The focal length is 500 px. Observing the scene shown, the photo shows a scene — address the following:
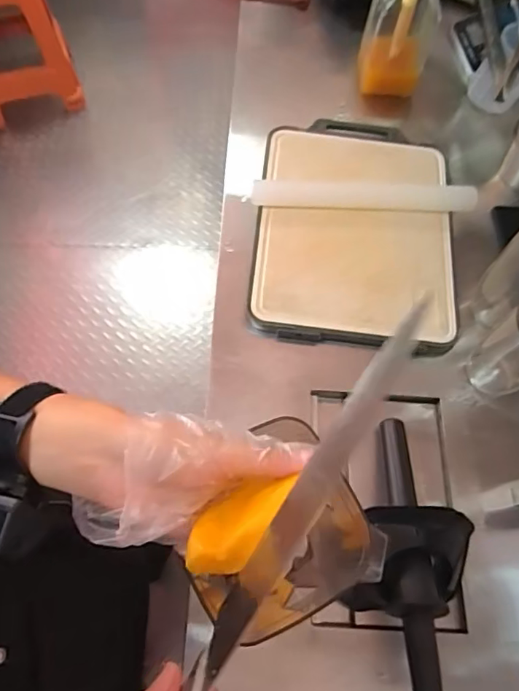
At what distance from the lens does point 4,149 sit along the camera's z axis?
180.8 centimetres

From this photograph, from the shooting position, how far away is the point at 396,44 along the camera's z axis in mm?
862

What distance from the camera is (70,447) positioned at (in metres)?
0.306

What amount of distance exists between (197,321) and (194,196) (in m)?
0.480

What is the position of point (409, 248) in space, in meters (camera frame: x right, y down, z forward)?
(0.228, -0.148, 0.768)

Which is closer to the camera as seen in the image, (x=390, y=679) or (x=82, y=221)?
(x=390, y=679)

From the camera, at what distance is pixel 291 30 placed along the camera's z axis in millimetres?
1045

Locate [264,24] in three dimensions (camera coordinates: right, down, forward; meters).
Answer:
(0.011, -0.671, 1.033)

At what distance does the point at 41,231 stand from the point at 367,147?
48.38 inches

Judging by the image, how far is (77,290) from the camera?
1577 mm

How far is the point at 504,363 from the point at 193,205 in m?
1.263

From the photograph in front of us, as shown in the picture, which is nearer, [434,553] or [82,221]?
[434,553]

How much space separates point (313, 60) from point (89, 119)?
1.131 m

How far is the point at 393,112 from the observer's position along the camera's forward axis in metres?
0.937

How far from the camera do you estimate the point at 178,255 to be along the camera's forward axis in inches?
66.18

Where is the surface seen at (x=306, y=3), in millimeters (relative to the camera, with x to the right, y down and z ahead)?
(94, -690, 998)

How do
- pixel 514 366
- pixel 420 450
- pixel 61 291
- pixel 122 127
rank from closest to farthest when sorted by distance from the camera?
pixel 514 366 < pixel 420 450 < pixel 61 291 < pixel 122 127

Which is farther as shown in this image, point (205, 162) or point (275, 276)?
point (205, 162)

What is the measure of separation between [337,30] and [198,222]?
80.4 centimetres

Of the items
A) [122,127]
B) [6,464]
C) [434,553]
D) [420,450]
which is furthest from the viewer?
[122,127]

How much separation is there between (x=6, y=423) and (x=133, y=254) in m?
1.421

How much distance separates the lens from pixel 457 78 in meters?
0.957

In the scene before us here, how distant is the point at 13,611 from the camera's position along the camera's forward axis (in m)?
0.352
